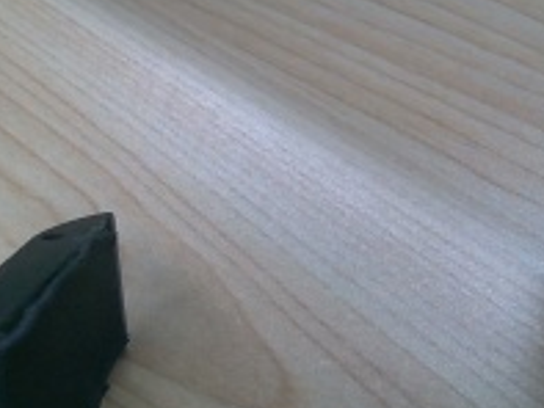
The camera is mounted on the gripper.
Input: Pixel (396, 370) and pixel (56, 177): which is further from the camera?
[A] pixel (56, 177)
[B] pixel (396, 370)
Output: A
Input: what is distance of pixel (387, 216) to the camera
[A] 4.6 in
[B] 2.4 in
Output: A
Input: camera to pixel (214, 398) distance pls
[A] 6.9 in
[B] 2.4 in
[C] 11.7 in
[D] 4.1 in
Output: D
Input: Say the depth of pixel (227, 241).
[A] 4.6 in
[B] 7.3 in
[C] 11.6 in
[D] 18.5 in
Output: A
